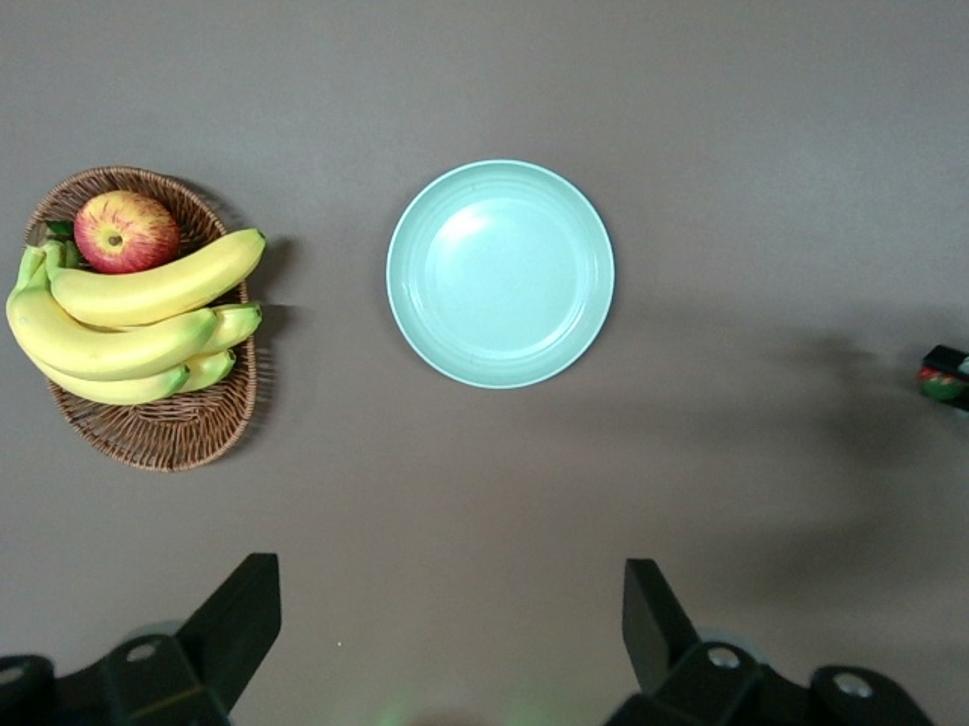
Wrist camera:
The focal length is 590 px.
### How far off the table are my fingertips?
39.6 cm

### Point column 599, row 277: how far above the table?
1.7 cm

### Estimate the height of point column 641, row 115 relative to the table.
0.0 cm

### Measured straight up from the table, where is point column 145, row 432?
1.7 cm

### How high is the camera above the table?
54.0 cm

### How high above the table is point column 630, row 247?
0.0 cm

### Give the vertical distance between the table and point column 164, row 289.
8.7 cm

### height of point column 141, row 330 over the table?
9.2 cm

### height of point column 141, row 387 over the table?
8.6 cm

